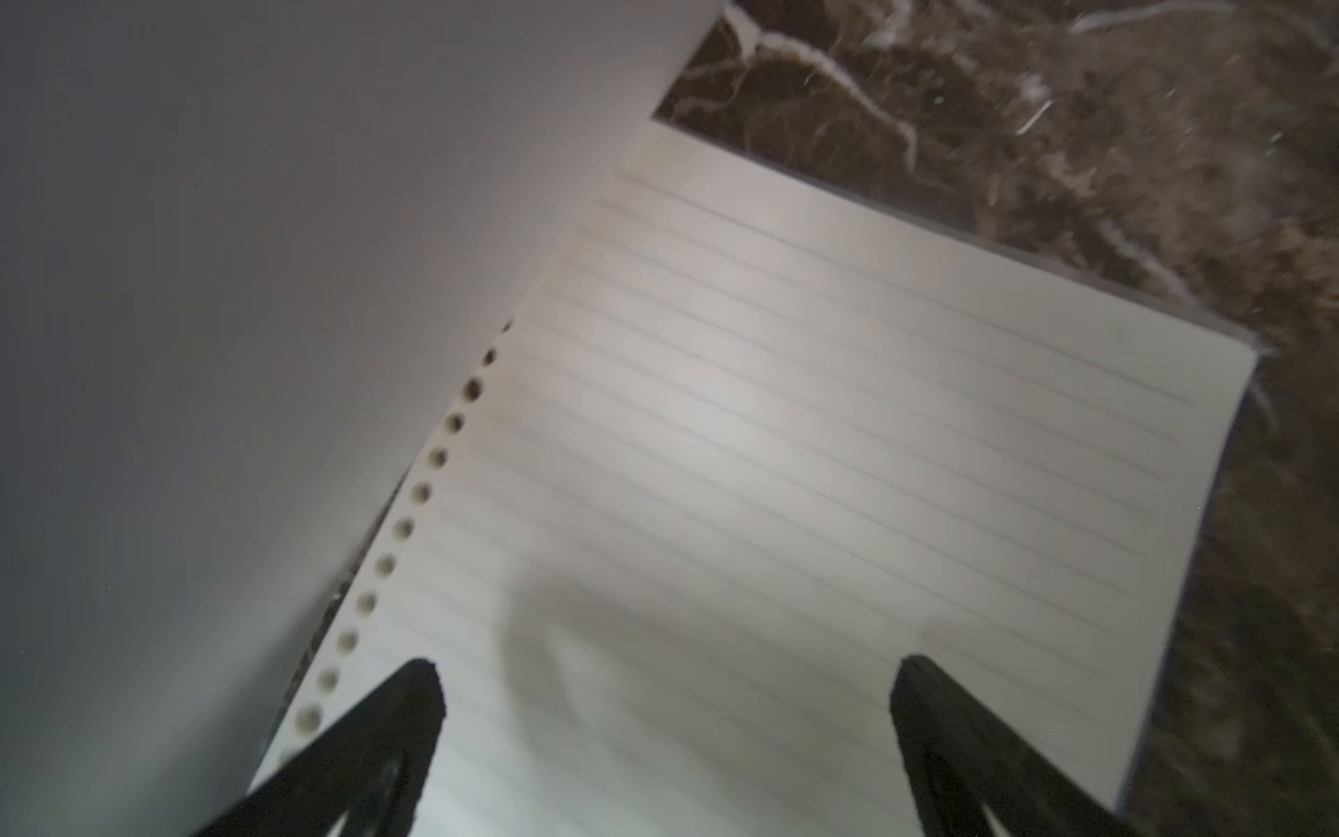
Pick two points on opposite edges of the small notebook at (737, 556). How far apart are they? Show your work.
Actual span ≈ 18.6 cm
Opposite edges: (427, 441), (1146, 709)
Apparent span = √((1146 - 427)² + (709 - 441)²) = 767 px
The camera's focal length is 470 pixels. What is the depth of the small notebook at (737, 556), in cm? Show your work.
Depth = focal length × actual span / apparent span = 470 × 18.6 / 767 = 11.4 cm
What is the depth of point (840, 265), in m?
0.126
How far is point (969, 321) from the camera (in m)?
0.121
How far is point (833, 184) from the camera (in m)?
0.130
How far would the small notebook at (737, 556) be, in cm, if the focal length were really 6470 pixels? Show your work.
Depth = focal length × actual span / apparent span = 6470 × 18.6 / 767 = 156.9 cm
